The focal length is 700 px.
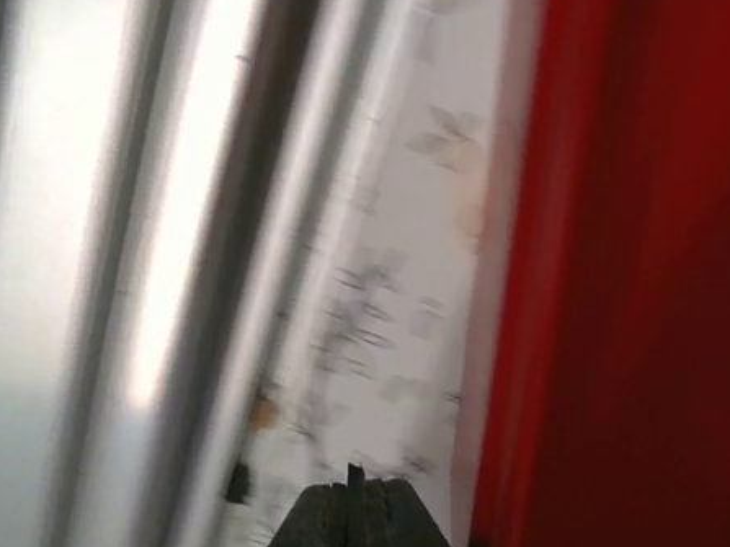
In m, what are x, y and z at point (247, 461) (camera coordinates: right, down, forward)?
(-0.023, 0.037, 0.137)

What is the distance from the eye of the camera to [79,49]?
115 millimetres

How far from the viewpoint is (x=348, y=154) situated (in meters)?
0.117

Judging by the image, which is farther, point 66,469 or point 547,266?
point 66,469

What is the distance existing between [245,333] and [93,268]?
1.18 inches

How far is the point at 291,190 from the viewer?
12.0 cm

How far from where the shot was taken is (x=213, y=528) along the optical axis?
0.468ft

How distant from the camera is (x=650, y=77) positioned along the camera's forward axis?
0.350 feet

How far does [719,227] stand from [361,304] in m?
0.059

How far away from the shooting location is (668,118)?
10.8cm

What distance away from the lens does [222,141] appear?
11.8cm

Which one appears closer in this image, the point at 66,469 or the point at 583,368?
the point at 583,368

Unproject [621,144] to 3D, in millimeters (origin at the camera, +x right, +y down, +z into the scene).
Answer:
(40, -20, 110)

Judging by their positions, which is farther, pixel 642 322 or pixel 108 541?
pixel 108 541

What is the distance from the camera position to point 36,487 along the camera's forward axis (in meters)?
0.142

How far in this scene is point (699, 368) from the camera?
0.117 meters

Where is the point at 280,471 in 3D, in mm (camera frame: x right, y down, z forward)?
(-17, 39, 137)

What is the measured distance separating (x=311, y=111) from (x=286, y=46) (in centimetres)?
1.1

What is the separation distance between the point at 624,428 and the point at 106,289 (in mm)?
96

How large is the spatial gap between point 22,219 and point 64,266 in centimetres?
1.1
